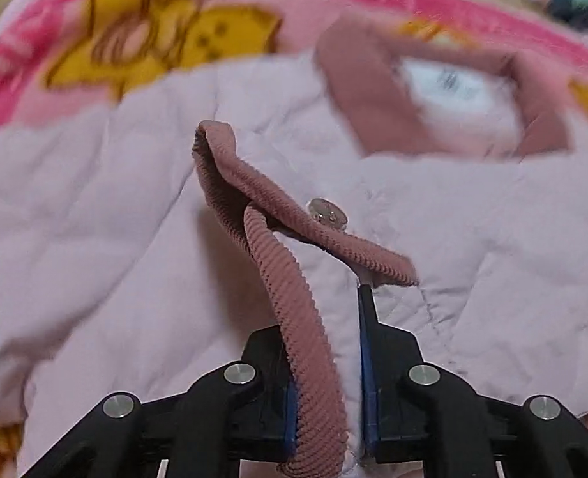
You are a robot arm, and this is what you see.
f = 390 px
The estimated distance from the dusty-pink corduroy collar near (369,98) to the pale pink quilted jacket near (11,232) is 0.23 m.
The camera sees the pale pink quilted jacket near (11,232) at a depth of 0.17 m.
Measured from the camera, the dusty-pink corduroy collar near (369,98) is 0.25 m away.
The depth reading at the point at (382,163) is 0.22 m.
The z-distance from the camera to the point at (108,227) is 0.18 m.
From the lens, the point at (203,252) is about 0.19 m away.
